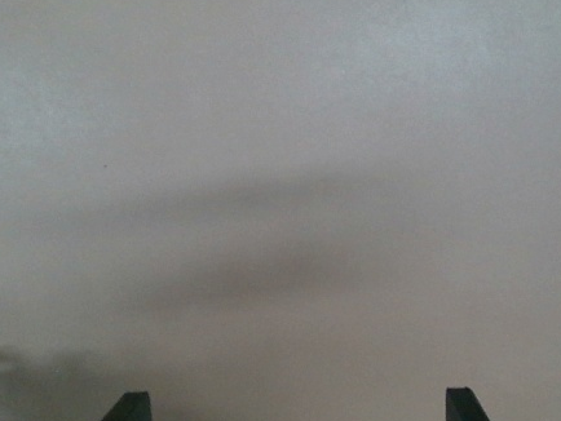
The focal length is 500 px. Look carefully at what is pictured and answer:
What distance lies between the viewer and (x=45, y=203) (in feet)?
2.04

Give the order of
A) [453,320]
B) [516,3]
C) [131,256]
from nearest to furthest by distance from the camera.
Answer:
[516,3] → [453,320] → [131,256]

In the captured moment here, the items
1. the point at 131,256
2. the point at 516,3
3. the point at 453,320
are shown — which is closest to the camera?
the point at 516,3

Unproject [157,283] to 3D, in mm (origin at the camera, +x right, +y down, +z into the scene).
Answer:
(-148, 89, 627)

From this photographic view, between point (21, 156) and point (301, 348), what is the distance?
402mm

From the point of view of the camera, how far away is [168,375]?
0.65 metres

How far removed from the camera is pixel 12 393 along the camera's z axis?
0.69 metres

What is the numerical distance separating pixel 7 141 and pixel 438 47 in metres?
0.50

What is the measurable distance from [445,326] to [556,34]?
35.3 centimetres

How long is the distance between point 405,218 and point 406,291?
0.09 m

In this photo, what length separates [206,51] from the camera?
0.56 m

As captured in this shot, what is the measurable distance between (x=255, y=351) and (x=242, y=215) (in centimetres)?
17.5

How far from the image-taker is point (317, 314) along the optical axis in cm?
60.7

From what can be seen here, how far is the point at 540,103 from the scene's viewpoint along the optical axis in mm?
522

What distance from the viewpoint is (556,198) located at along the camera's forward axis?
540mm

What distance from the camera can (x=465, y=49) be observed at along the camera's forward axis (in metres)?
0.52

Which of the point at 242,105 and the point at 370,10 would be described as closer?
the point at 370,10

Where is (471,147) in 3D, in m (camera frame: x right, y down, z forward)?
(0.214, -0.070, 0.542)

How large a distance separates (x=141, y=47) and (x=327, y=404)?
48.2 centimetres

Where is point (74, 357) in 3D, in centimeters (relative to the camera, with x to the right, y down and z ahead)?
(-26.0, 18.7, 66.3)

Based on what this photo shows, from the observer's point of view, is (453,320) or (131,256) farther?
(131,256)

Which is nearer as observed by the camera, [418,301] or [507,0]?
[507,0]

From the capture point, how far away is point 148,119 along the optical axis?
586mm
